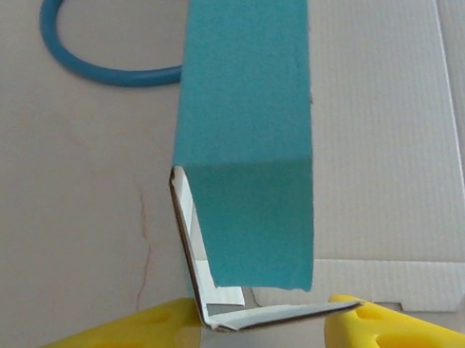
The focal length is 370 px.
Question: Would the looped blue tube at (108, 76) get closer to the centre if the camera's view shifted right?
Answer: no

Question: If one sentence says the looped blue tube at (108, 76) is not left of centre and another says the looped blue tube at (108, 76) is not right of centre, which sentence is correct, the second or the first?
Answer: the second

